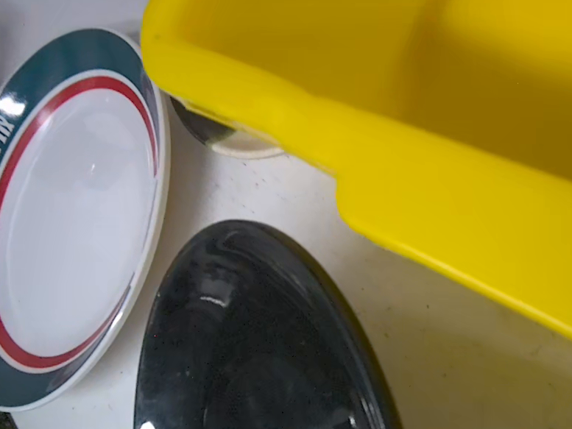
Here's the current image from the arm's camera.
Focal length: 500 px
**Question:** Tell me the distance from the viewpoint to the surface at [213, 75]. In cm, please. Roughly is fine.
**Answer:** Close to 12 cm.

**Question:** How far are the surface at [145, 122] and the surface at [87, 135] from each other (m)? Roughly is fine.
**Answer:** ~0.06 m

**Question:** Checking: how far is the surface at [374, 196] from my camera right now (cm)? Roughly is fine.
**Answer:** Roughly 9 cm.

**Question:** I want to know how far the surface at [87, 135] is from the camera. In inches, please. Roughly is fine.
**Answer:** 14 in, roughly.

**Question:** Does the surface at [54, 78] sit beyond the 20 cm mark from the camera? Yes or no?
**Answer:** Yes.

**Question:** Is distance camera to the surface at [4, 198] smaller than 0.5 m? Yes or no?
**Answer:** Yes.

